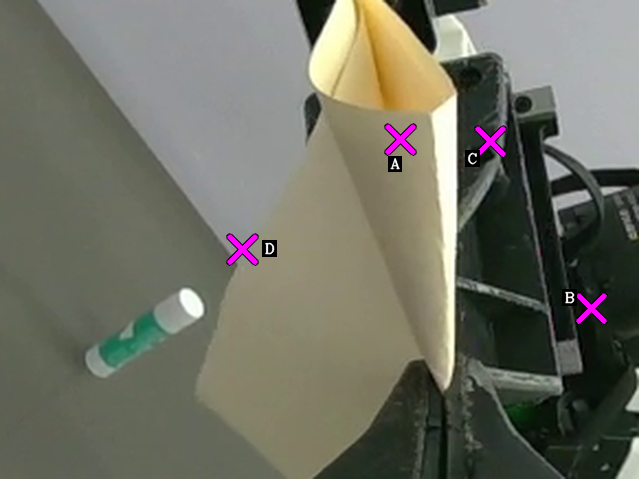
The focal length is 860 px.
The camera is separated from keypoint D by seven hundred seventy-eight millimetres.
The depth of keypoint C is two hundred thirty-two millimetres.
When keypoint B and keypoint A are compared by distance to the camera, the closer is keypoint A.
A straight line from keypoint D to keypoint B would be four hundred ninety-eight millimetres long.
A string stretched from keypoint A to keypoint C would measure one hundred seventeen millimetres.
